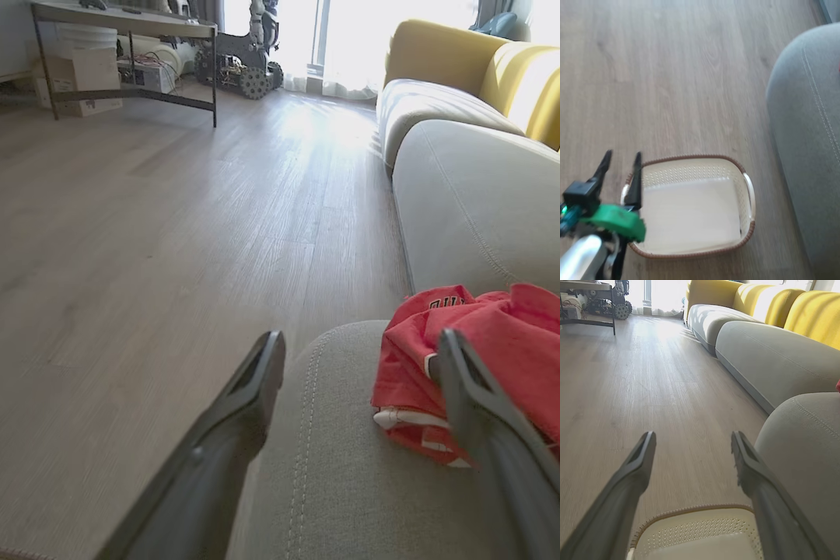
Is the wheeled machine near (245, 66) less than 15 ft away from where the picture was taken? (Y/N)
Y.
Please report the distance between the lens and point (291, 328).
About 3.1 ft.
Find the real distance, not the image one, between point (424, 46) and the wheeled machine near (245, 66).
About 4.5 ft.
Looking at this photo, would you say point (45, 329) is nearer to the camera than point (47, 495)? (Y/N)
N.
